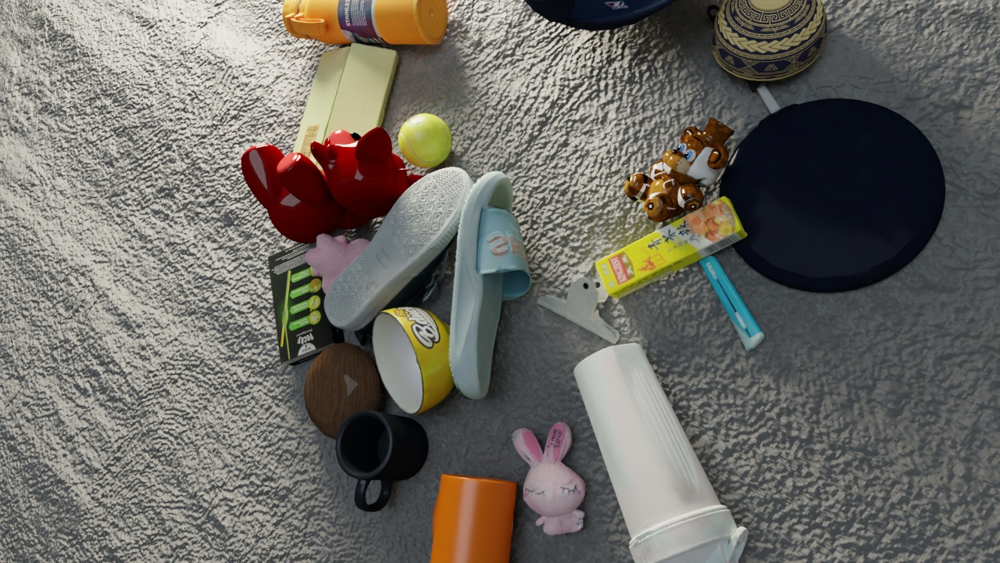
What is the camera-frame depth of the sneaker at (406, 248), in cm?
82.5
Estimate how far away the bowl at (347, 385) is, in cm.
83.7
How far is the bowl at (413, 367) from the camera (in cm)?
78.7
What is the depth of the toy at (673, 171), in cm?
73.0
